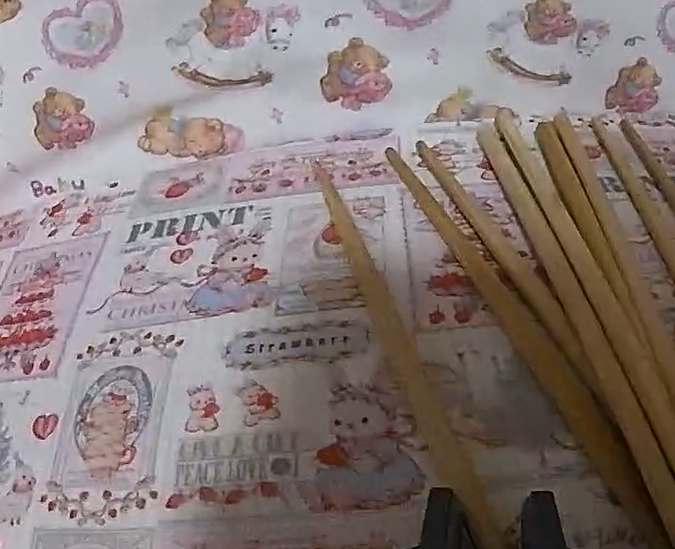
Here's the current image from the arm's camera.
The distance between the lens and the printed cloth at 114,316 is 19 centimetres.
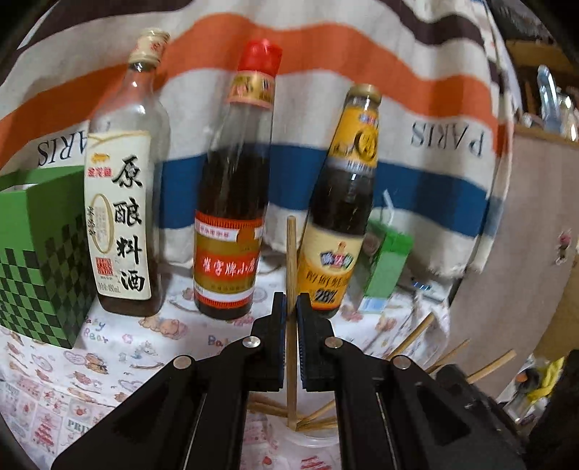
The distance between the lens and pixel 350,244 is 20 centimetres.
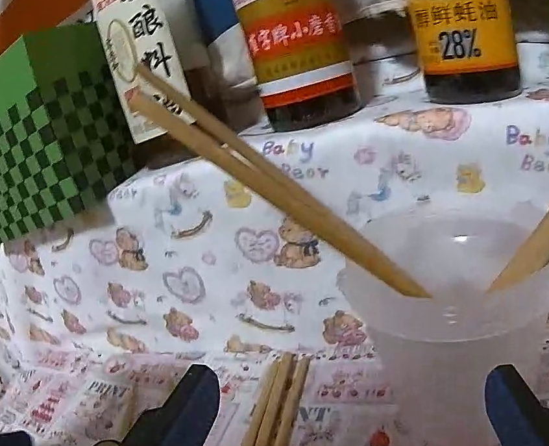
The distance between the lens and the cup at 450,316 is 12 centimetres.
